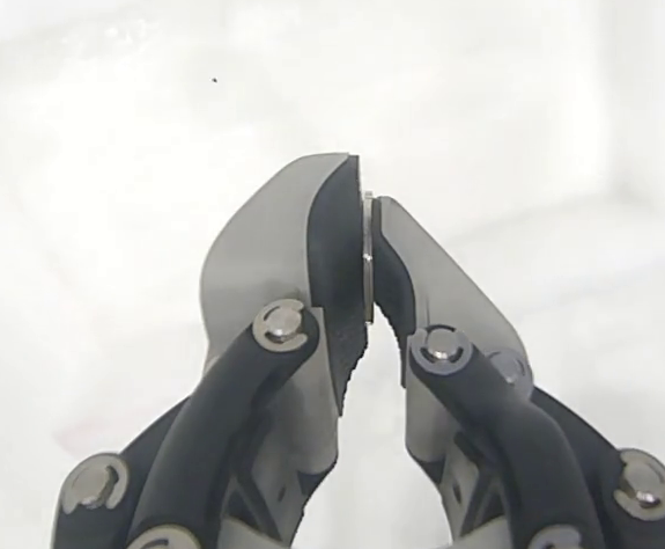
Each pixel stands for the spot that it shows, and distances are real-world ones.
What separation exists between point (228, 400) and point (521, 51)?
0.160 m

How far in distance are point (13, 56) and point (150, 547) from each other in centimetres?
17.3

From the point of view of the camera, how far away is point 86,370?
244mm

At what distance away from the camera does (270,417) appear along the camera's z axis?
0.090 m

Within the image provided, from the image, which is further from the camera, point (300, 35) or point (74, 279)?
point (74, 279)

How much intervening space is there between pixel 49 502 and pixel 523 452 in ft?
0.949

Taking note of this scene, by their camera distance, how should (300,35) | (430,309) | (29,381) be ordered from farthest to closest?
(29,381)
(300,35)
(430,309)

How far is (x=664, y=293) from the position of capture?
273mm

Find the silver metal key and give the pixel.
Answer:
(368,262)

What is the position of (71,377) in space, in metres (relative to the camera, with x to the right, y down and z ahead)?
(-0.111, 0.043, 0.246)

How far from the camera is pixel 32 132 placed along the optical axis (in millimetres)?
188

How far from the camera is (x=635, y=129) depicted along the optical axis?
0.200 metres

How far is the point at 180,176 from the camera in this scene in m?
0.197

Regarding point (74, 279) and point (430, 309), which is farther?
point (74, 279)

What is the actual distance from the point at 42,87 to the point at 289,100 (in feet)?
0.274

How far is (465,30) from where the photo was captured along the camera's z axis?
7.03 inches

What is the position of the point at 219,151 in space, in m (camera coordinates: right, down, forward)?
(-0.040, -0.043, 0.193)

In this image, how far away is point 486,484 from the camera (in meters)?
0.080
